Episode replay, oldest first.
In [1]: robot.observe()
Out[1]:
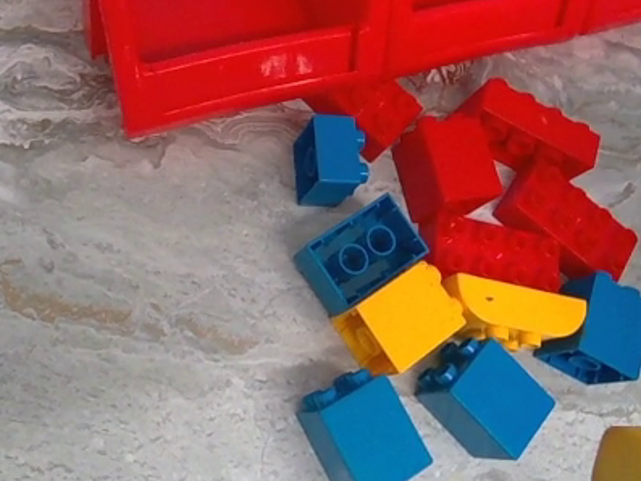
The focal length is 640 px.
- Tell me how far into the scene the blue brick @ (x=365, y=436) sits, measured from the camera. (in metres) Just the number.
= 0.241
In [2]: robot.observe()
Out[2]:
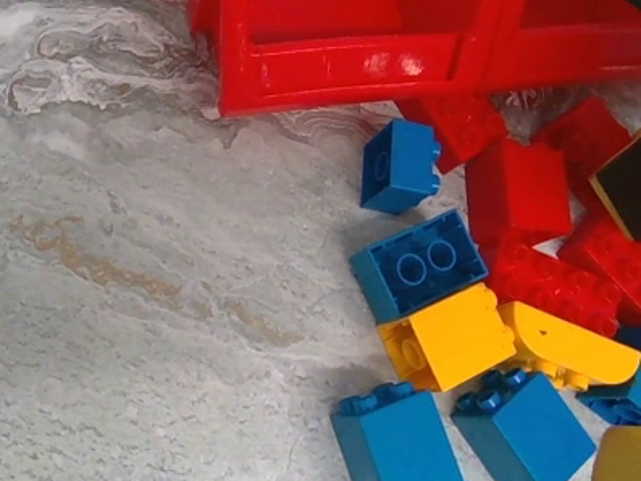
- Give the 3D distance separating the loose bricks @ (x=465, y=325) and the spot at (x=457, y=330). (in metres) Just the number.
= 0.004
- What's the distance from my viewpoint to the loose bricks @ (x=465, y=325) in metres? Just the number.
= 0.259
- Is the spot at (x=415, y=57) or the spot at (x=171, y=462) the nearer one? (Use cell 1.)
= spot at (x=171, y=462)
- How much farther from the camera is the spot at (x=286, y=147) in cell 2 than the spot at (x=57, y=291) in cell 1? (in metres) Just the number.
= 0.038
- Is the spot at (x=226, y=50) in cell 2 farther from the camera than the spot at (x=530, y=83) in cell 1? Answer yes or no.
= No.
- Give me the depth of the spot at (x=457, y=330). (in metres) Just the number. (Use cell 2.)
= 0.258
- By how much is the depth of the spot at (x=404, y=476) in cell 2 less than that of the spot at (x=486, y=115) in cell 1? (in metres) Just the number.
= 0.072
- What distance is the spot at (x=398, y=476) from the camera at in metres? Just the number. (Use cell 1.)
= 0.241
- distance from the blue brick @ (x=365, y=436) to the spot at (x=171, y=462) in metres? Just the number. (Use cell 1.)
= 0.076
